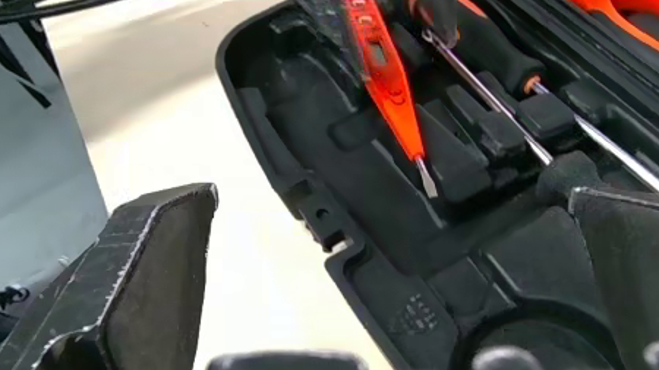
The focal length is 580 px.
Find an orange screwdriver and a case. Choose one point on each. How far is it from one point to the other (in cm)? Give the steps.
Orange screwdriver: at (387, 82), depth ≈ 24.3 cm
Case: at (466, 272), depth ≈ 20.5 cm
Offset across the image ≈ 7.8 cm
Depth offset = 24.3 - 20.5 = 3.8 cm
Total distance = √(offset across the image² + depth offset²) = √(7.8² + 3.8²) = 8.7 cm
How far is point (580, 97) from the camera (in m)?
0.238
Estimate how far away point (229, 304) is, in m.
0.221
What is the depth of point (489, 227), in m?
0.221
